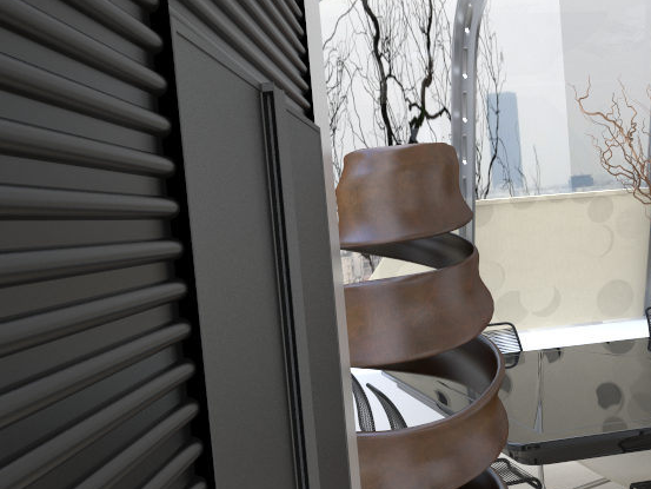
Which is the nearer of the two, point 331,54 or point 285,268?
point 285,268

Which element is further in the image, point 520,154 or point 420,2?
point 520,154

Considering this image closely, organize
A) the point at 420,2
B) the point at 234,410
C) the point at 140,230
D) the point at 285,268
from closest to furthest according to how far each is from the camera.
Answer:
the point at 140,230
the point at 234,410
the point at 285,268
the point at 420,2

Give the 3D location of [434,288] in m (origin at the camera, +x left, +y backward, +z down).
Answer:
(-0.28, -2.67, 0.11)

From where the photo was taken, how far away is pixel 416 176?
8.86ft

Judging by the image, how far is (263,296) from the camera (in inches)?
44.5

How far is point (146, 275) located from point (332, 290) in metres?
1.09

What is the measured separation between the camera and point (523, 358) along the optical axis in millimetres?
6079

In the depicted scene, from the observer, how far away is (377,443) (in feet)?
8.78

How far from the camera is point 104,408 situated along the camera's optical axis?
61 cm

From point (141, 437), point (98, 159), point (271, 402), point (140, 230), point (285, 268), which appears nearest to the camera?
point (98, 159)

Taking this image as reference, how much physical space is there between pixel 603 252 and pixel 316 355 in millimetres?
6585

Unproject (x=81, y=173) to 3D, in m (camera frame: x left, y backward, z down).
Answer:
(0.14, -0.62, -0.04)

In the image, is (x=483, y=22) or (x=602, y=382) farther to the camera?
(x=483, y=22)

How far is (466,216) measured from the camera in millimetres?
2765

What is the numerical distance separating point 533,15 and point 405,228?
191 inches

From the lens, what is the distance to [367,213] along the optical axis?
8.95 ft

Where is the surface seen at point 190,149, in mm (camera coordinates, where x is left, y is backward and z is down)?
(107, -859, -76)

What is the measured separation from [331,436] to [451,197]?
1253mm

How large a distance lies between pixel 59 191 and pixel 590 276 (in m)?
7.55

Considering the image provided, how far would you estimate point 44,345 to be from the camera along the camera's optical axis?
54cm

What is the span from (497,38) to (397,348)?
16.2 ft

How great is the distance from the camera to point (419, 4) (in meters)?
6.93
